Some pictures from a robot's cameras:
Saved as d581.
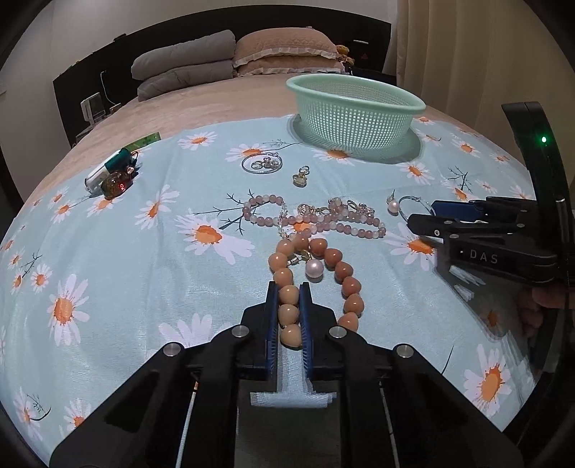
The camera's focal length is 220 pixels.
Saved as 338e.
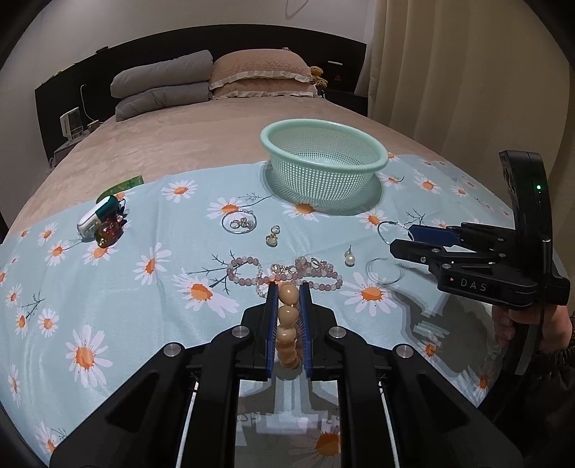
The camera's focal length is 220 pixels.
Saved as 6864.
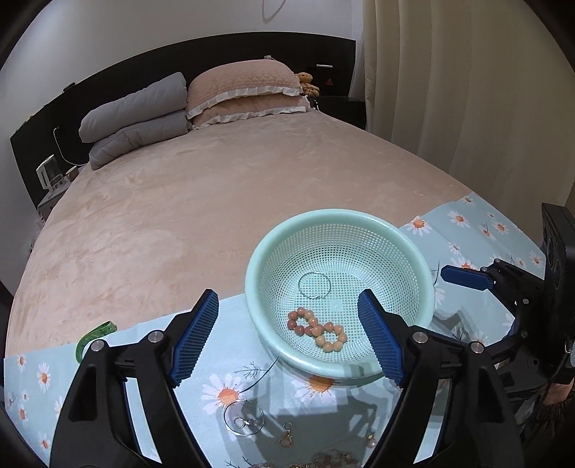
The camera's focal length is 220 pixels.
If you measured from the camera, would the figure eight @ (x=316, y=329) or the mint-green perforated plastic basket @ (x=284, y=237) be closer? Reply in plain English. Looks like the figure eight.
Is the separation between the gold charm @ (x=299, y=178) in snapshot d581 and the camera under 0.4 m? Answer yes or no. yes
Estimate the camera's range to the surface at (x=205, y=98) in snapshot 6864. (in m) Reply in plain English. Roughly 0.953 m.
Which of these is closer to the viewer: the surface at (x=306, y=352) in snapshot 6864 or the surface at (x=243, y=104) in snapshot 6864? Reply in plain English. Pretty sure it's the surface at (x=306, y=352) in snapshot 6864.
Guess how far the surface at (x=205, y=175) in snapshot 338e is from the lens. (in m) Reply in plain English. Depth: 0.352 m.
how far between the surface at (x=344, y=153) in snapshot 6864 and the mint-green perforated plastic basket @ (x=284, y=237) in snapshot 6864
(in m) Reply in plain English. I get 0.479 m.
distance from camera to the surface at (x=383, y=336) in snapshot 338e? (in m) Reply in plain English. Somewhere near 0.177 m.
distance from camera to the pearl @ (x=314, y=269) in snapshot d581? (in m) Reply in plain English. 0.137 m, roughly.
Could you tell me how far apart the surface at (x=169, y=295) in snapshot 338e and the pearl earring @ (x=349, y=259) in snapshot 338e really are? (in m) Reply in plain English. The distance is about 0.200 m.
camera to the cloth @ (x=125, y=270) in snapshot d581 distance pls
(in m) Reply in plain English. It's about 0.136 m away.
